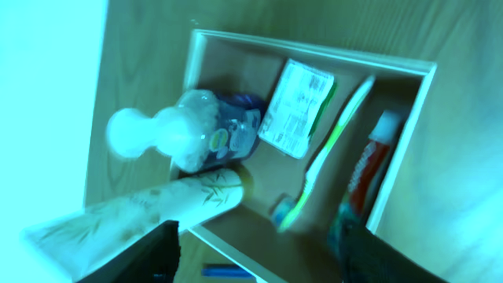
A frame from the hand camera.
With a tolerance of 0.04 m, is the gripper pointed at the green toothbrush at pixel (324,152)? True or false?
false
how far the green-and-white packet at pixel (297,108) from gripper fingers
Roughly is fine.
0.18 m
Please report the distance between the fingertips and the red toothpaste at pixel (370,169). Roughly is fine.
0.16 m
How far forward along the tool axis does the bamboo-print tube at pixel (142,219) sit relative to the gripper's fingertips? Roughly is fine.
0.07 m
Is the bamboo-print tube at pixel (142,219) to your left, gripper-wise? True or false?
true
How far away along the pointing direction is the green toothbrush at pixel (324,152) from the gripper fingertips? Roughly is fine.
0.16 m
